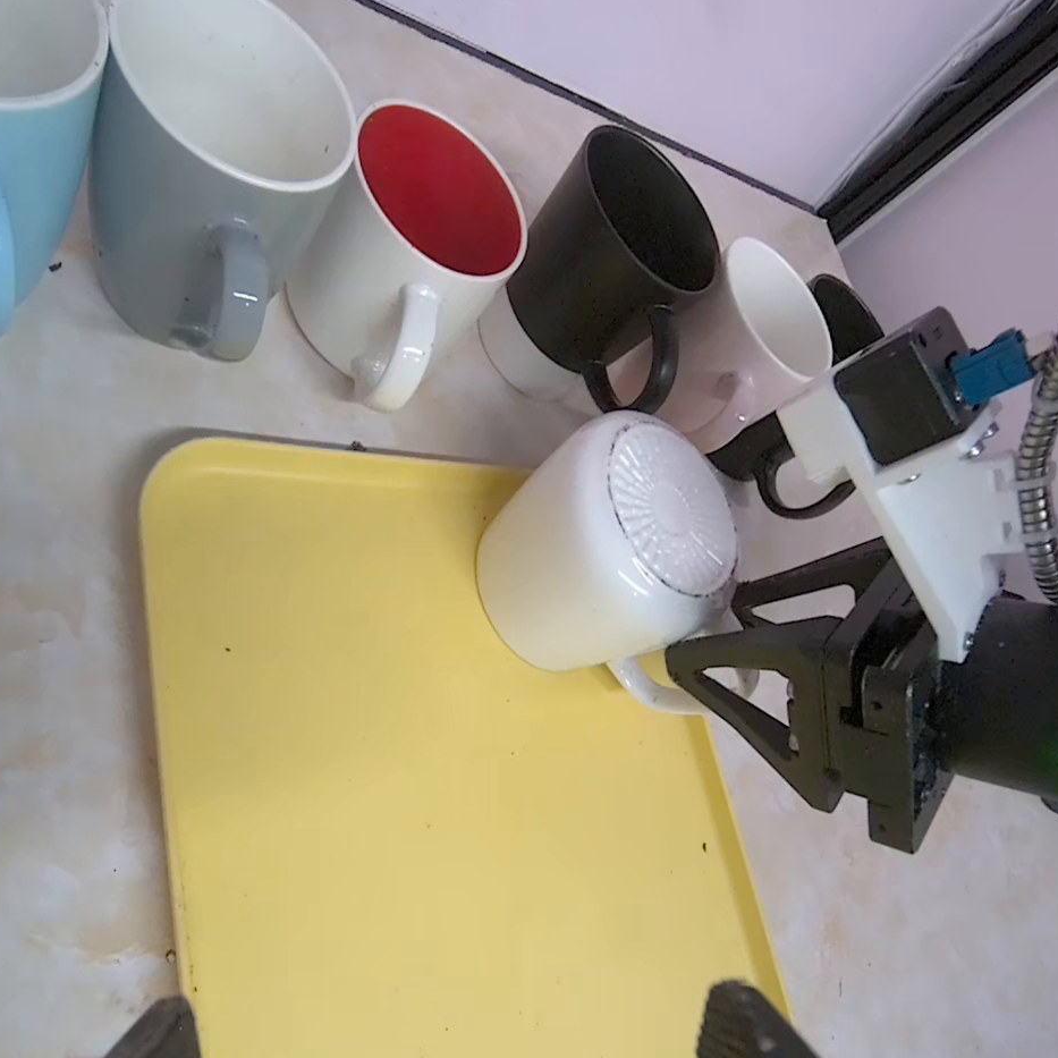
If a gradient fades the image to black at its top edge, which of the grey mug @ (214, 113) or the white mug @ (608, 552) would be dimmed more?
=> the grey mug
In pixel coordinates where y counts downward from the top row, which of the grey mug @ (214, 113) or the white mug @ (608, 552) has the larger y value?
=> the white mug
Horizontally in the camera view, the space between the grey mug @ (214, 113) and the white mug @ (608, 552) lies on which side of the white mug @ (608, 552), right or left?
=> left
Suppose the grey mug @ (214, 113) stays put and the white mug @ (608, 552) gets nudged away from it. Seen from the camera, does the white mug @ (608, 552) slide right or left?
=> right
